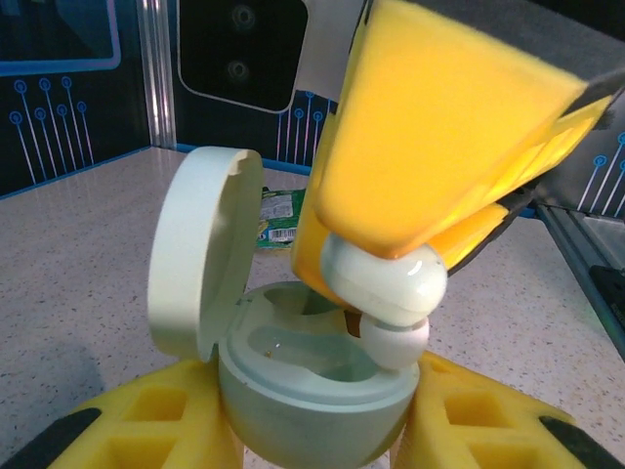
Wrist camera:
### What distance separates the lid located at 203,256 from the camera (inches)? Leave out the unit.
2.1

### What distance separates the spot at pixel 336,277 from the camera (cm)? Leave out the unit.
5.9

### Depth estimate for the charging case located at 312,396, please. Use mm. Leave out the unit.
58

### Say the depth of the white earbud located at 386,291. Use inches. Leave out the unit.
2.2

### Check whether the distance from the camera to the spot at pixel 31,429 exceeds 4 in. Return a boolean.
true

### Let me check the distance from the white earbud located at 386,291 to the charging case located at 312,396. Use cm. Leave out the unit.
2.0

